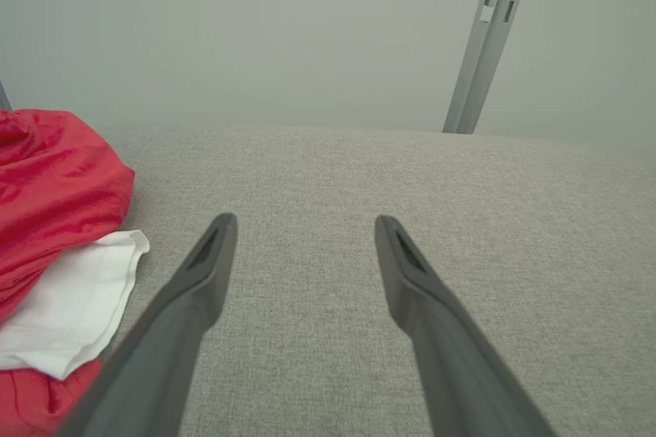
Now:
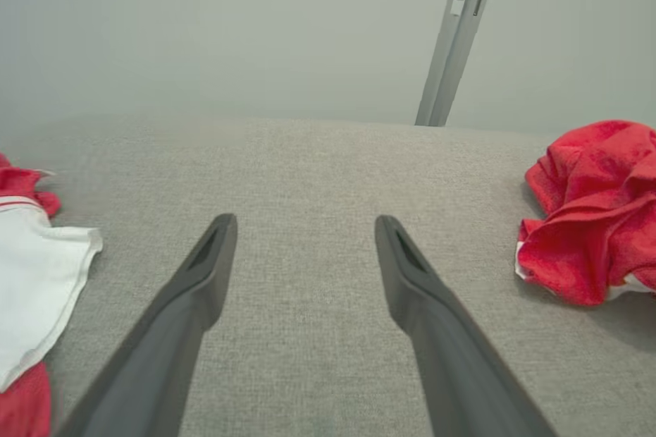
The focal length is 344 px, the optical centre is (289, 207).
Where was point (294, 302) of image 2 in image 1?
[338, 310]
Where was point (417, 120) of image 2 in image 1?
[445, 128]
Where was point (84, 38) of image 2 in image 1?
[118, 49]
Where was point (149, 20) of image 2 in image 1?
[181, 30]
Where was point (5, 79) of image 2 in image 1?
[42, 89]
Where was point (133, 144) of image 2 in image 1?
[171, 152]
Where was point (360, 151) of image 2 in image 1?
[395, 159]
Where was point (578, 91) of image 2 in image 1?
[613, 97]
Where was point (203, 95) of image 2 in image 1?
[231, 103]
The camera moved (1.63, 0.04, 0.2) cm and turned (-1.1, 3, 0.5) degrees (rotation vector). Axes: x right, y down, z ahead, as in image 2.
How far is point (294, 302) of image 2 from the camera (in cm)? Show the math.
In image 1: (338, 310)
Lens distortion: small
Without the rotation = (338, 310) rotated by (1.1, -3, -0.5) degrees = (320, 302)
Parallax in x = 320 − 294 = 26 px
Pixels from centre = 320 − 289 = 31 px
Depth = (focal length × move right − pixels from centre × move ahead) ÷ parallax = (344 × 1.63 − 31 × 0.2) ÷ 26 = (560.72 − 6.2) ÷ 26 = 554.52 ÷ 26 = 21.3 cm
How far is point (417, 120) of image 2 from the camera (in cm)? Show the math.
In image 1: (445, 128)
Lens distortion: small
Without the rotation = (445, 128) rotated by (1.1, -3, -0.5) degrees = (424, 122)
Parallax in x = 424 − 417 = 7 px, too small to triangulate
Depth by eye ≈ 75.4 cm
